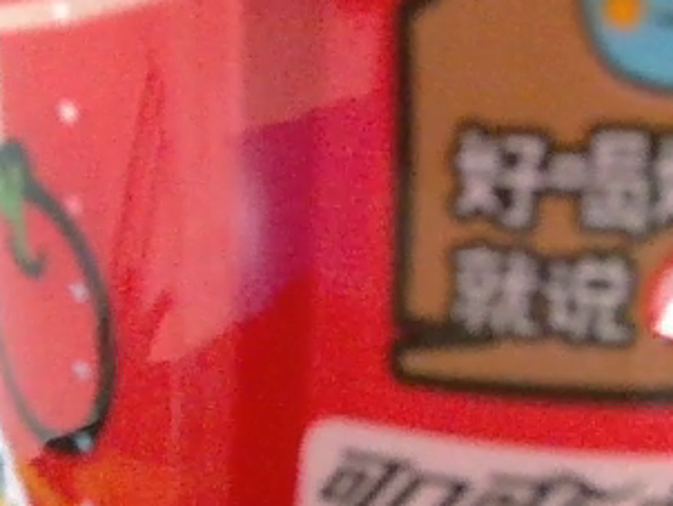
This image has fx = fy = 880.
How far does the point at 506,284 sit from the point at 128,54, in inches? 0.9 in
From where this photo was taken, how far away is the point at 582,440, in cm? 4.7 cm
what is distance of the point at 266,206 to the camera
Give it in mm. 45 mm
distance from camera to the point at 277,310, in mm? 47 mm
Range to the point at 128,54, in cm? 4.6 cm
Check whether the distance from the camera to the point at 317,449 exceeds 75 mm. no
